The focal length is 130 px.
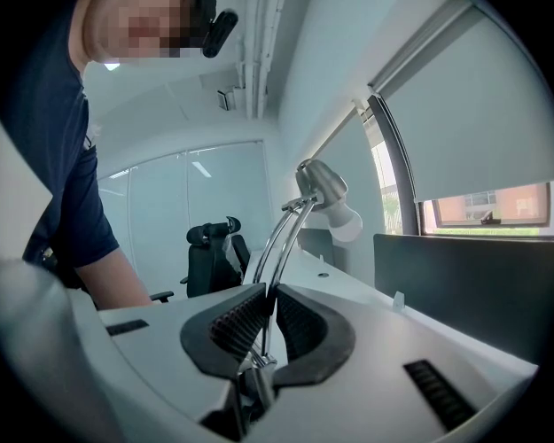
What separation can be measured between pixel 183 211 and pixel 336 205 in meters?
2.08

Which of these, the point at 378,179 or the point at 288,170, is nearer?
the point at 378,179

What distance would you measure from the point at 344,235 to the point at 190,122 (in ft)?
8.94

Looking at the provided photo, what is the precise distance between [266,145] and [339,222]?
2093mm

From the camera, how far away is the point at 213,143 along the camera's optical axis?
1.75 meters

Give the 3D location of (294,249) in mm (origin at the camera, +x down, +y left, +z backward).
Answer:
(330, -209, -1553)

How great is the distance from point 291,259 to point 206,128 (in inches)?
90.01

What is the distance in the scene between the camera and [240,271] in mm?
1319

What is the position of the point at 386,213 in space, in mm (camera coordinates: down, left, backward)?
(-44, -576, -587)

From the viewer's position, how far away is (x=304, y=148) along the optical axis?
118.5cm

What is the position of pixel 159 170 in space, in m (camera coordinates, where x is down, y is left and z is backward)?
(-0.800, 1.829, -1.616)

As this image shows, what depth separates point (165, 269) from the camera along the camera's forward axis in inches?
63.63

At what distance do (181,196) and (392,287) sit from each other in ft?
7.58

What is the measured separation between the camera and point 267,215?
1.88 m

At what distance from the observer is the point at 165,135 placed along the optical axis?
1.62 m

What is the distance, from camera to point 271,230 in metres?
1.87

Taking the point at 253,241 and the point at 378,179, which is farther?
the point at 253,241

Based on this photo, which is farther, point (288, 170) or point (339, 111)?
point (288, 170)

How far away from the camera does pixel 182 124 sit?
1662 mm

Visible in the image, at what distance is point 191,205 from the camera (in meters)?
1.70

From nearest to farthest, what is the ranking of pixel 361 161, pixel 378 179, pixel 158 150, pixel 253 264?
pixel 378 179
pixel 361 161
pixel 253 264
pixel 158 150

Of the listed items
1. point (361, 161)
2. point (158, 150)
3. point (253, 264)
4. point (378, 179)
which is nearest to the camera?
point (378, 179)

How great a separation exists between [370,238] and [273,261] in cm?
80.0
